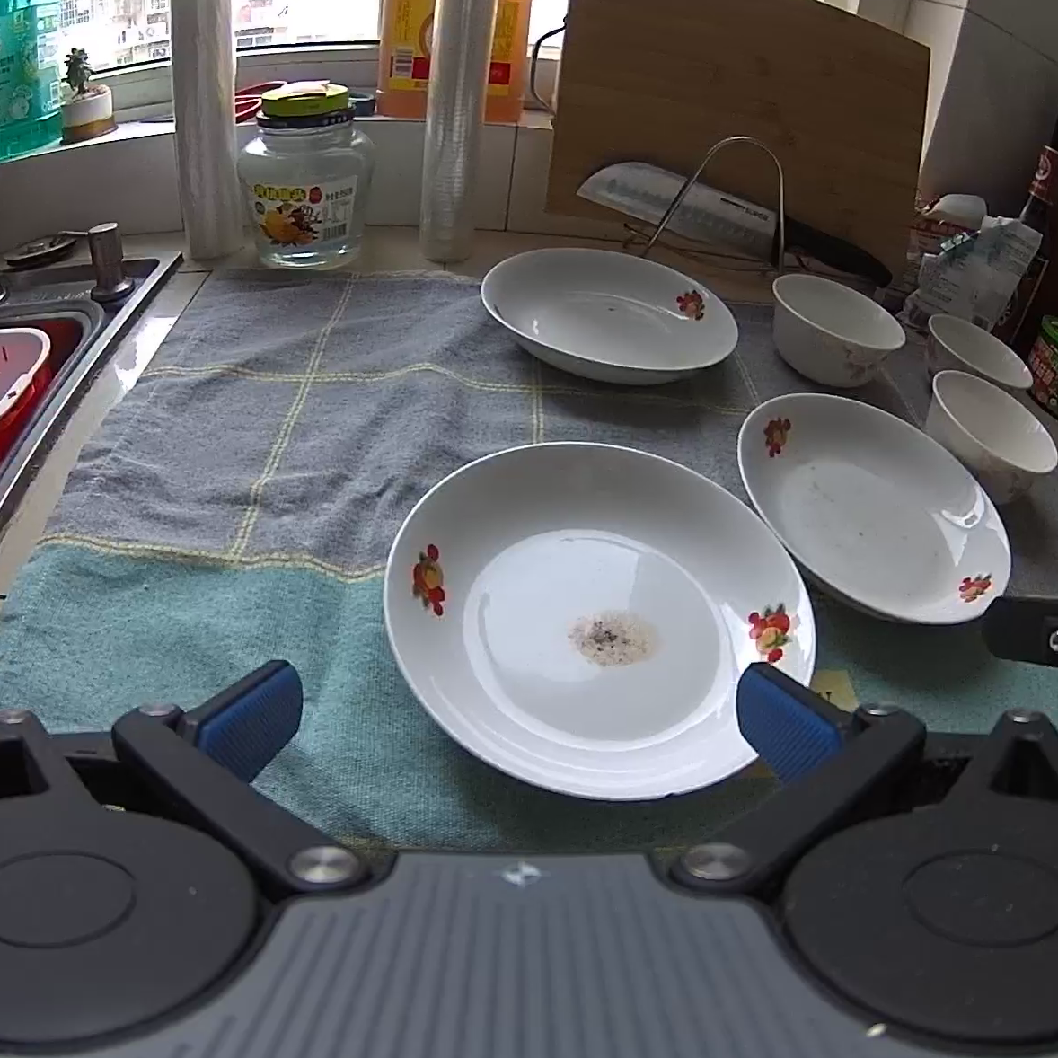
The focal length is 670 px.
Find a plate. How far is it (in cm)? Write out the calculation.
Position in the image: (610, 317)
Edge pixels: (481, 292), (736, 340)
Size in pixels = sqrt((736 - 481)^2 + (340 - 292)^2) = 259 px
Actual size: about 18.1 cm
Distance from the camera = focal length * actual size / size in pixels = 670 * 18.1 / 259 = 46.8 cm
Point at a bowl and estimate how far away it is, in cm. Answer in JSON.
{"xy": [834, 337], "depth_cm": 42.0}
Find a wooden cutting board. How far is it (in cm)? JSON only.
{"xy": [680, 57], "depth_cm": 45.6}
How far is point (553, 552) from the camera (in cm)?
31.6
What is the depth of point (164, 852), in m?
0.055
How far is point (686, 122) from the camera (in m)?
0.481
